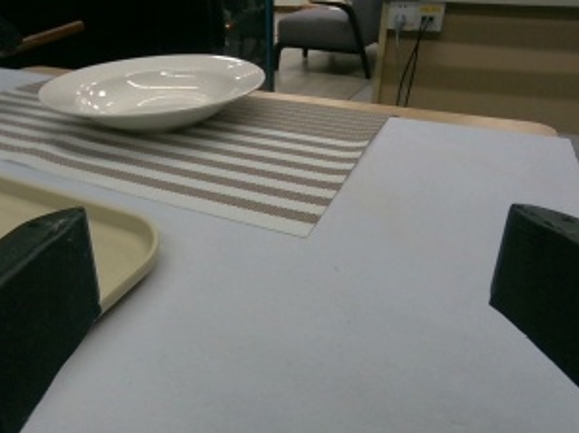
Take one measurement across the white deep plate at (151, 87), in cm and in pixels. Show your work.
Real span: about 19.6 cm
Edge pixels: (39, 101), (260, 85)
Apparent span = sqrt((260 - 39)^2 + (101 - 85)^2) = 222 px
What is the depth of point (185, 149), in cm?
35.3
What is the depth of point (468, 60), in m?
1.37
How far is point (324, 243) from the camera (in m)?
0.23
